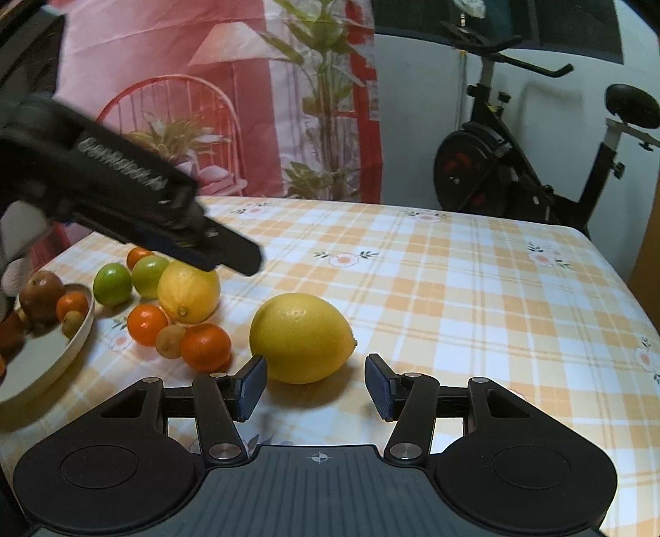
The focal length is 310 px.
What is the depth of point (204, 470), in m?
0.052
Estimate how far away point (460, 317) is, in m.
0.230
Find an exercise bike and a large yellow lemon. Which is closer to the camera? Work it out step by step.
Exercise bike: pixel (482, 170), depth ≈ 104.4 cm
Large yellow lemon: pixel (301, 334), depth ≈ 16.8 cm
Depths: 16.8 < 104.4
Closer to the camera: large yellow lemon
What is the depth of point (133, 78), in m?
0.522
